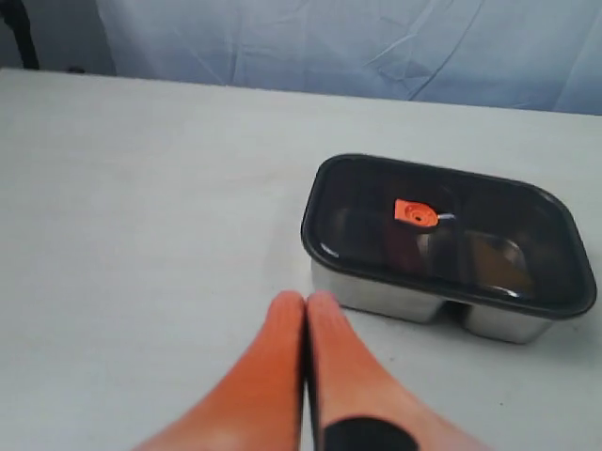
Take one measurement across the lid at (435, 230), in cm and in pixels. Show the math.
Physical size ~ 22.2 cm
Endpoints: (307, 205), (587, 260)
Apparent size = sqrt((587 - 307)**2 + (260 - 205)**2) = 285 px
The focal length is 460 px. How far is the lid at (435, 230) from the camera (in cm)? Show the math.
Distance = focal length * physical size / apparent size = 460 * 22.2 / 285 = 35.8 cm
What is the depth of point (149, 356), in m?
0.343
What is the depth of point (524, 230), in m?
0.445
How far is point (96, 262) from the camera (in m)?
0.408
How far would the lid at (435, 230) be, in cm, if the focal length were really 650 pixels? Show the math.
Distance = focal length * physical size / apparent size = 650 * 22.2 / 285 = 50.6 cm
